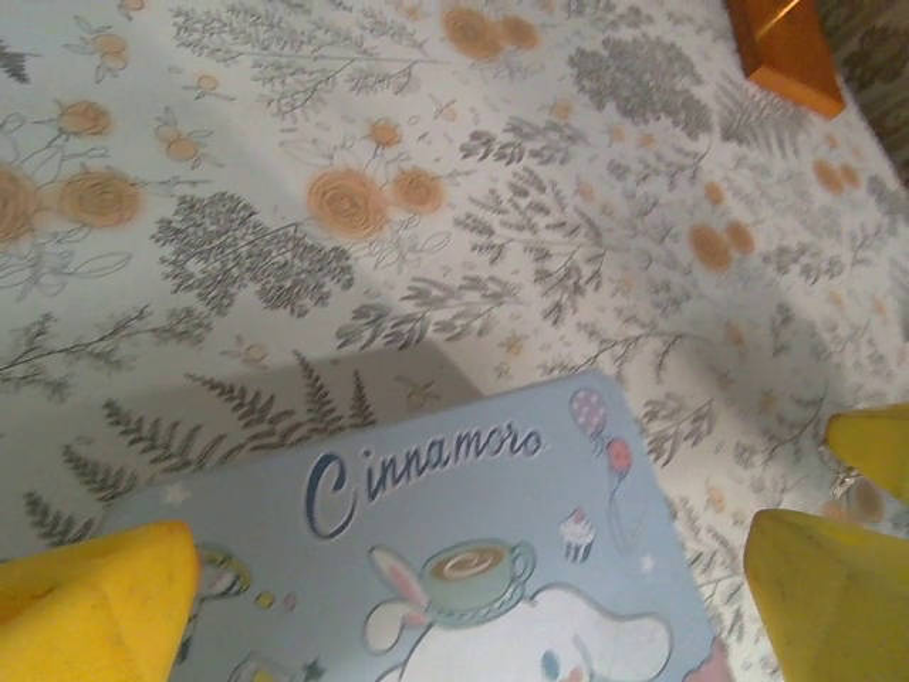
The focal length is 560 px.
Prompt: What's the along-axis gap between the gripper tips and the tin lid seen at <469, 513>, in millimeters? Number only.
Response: 59

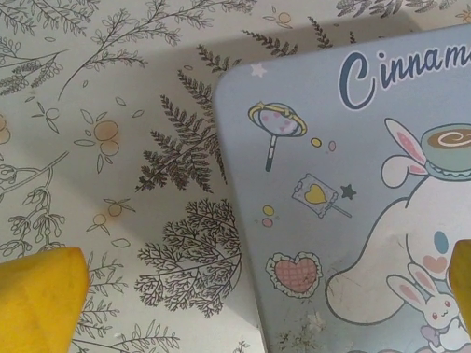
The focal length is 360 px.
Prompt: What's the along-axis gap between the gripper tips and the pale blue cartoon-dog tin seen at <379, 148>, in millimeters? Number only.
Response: 53

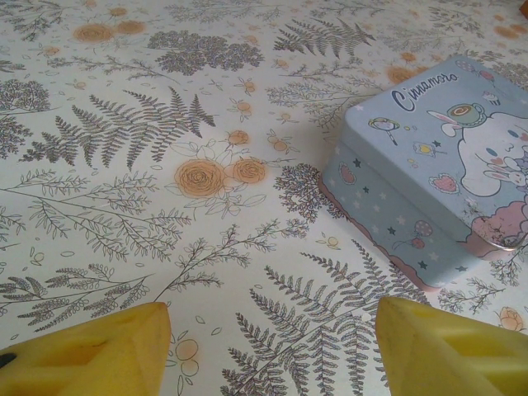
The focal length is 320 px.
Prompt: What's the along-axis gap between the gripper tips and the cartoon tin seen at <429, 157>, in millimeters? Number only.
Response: 125

